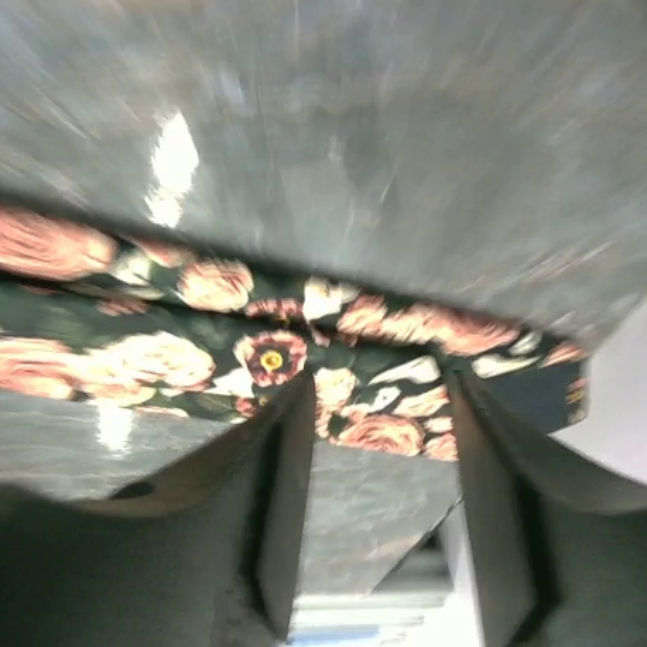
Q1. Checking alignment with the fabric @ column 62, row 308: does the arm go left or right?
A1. I'd say left.

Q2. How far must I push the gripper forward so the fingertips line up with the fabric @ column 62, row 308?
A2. Close to 19 mm.

